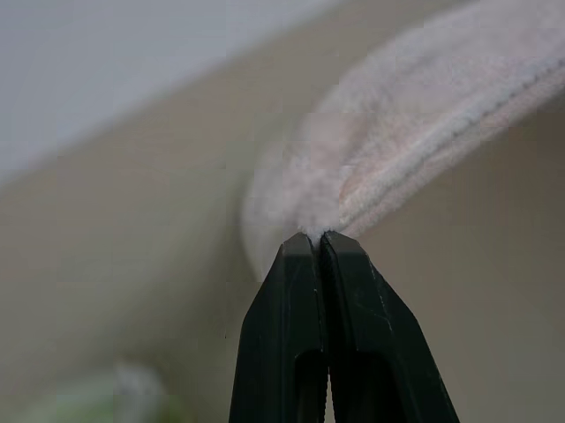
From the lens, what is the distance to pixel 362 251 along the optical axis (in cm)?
8.0

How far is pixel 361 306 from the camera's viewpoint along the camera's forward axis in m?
0.07

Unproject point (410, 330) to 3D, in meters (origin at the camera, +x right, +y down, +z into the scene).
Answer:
(0.023, 0.021, 0.063)

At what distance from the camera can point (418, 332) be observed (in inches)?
2.47

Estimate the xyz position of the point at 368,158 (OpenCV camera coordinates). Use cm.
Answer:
(2.6, -1.7, 10.7)

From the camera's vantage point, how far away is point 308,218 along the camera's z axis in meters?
0.10

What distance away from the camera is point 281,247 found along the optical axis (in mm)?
84

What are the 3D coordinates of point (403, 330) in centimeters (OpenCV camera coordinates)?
(2.2, 2.1, 6.3)

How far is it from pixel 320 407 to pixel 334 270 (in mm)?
27

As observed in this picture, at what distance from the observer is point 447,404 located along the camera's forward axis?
5.5 centimetres

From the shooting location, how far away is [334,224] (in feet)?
0.31

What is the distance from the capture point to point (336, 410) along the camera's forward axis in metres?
0.07

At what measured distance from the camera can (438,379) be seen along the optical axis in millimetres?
57

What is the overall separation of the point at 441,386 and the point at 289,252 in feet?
0.13
